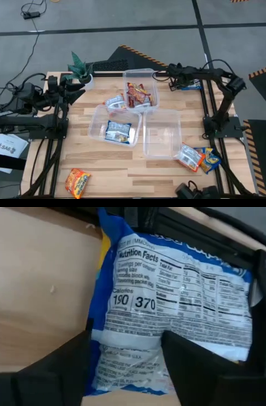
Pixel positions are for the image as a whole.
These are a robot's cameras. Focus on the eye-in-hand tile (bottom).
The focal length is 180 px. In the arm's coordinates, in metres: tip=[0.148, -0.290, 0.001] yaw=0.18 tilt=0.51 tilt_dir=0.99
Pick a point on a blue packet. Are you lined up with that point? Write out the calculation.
Blue packet: pixel (181, 301)
Spot straight below the gripper: (128, 338)
Gap right in the picture ≈ 0.033 m
Gap up in the picture ≈ 0.023 m
Picture right, in the arm's axes = (cos(yaw), sin(yaw)) = (cos(0.18), sin(0.18)) = (0.984, 0.179)
Picture up, in the arm's axes = (-sin(yaw), cos(yaw)) = (-0.179, 0.984)
Move = gap right * picture right + gap up * picture up = 0.033 * (0.984, 0.179) + 0.023 * (-0.179, 0.984) = (0.028, 0.029) m
Goal = tip + move = (0.148, -0.290) + (0.028, 0.029) = (0.176, -0.261) m
Length of the move = sqrt(0.028^2 + 0.029^2) = 0.040 m
Lined up (within 0.02 m)? 0.040 >= 0.02, so no
